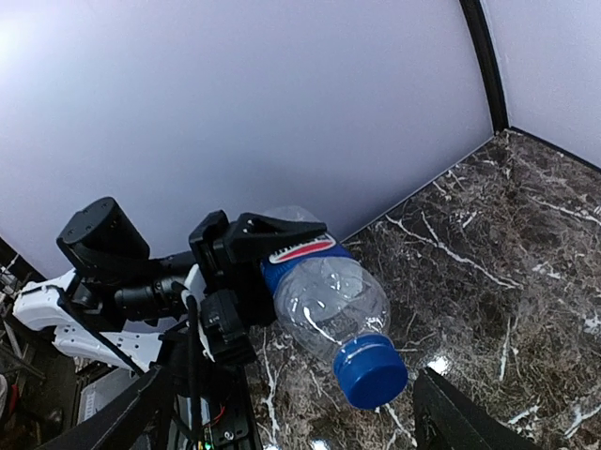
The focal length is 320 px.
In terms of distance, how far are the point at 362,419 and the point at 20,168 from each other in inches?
25.60

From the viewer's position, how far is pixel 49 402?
1.975 m

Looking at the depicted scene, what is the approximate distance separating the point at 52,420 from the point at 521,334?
3029 millimetres

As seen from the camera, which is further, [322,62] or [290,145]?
[290,145]

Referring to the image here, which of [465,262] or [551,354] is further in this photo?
[465,262]

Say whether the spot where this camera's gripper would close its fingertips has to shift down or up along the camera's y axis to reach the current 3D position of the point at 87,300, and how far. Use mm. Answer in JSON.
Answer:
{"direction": "down", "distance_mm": 24}

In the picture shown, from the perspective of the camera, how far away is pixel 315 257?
0.686ft

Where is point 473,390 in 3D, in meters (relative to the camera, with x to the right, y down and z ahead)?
(0.216, 0.195, 0.305)

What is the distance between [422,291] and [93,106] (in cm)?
56.8

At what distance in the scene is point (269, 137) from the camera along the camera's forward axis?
51.2 centimetres

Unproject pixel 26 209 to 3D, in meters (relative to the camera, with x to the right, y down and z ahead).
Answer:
(-0.475, -0.029, 0.441)

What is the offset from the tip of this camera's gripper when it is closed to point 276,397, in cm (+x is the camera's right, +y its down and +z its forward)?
(-2.3, 20.4, 34.1)

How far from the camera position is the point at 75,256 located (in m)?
0.211

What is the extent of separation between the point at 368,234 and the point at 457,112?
326mm

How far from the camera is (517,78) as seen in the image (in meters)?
0.485

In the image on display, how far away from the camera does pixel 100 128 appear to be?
16.70 inches

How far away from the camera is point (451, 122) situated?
0.591 m

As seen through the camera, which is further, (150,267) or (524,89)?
(524,89)

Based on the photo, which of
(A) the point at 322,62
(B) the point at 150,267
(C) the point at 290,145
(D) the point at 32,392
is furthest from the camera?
(D) the point at 32,392

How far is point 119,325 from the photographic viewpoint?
10.92 inches

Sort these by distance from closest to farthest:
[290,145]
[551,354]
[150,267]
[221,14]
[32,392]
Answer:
[150,267], [551,354], [221,14], [290,145], [32,392]

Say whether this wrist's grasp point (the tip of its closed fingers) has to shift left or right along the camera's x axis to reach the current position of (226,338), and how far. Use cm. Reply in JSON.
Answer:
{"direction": "left", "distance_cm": 3.7}

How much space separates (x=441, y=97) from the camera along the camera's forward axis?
1.821ft

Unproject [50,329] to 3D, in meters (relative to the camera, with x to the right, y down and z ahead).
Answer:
(-0.367, 0.158, 0.376)

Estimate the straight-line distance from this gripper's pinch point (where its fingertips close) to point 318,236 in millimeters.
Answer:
168

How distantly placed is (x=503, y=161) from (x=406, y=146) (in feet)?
0.654
